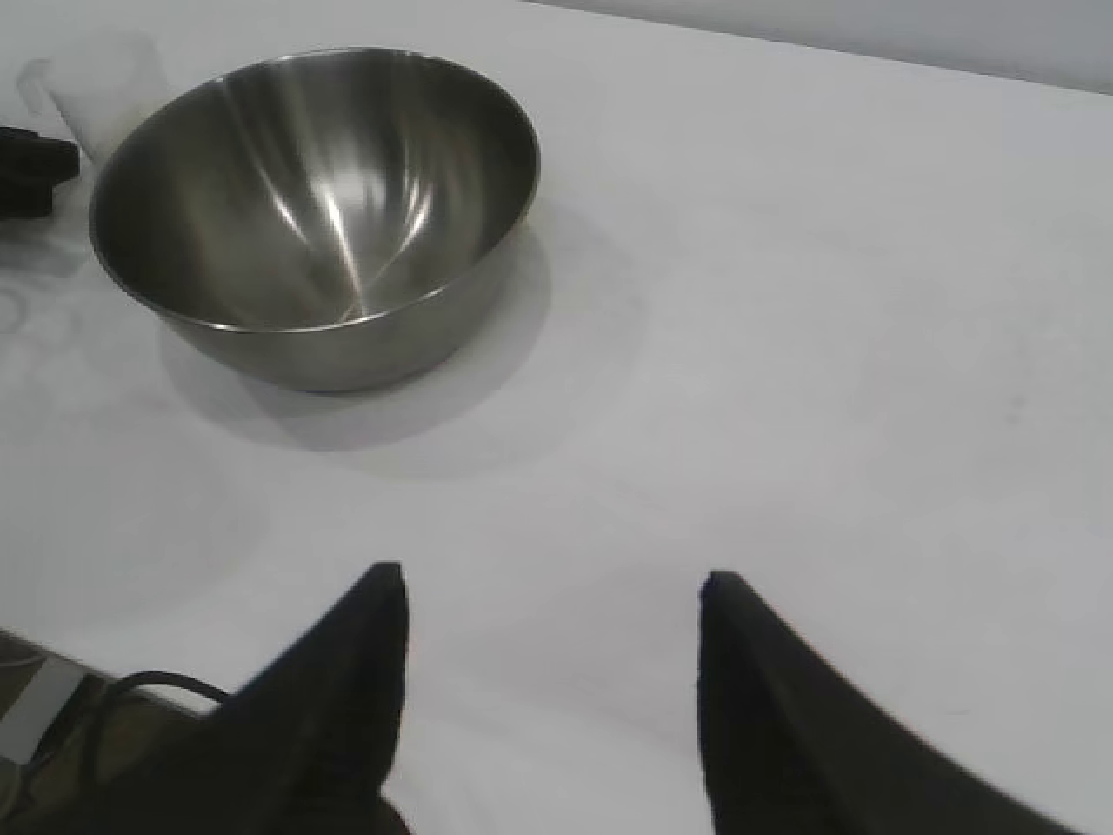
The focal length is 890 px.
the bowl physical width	15.2cm
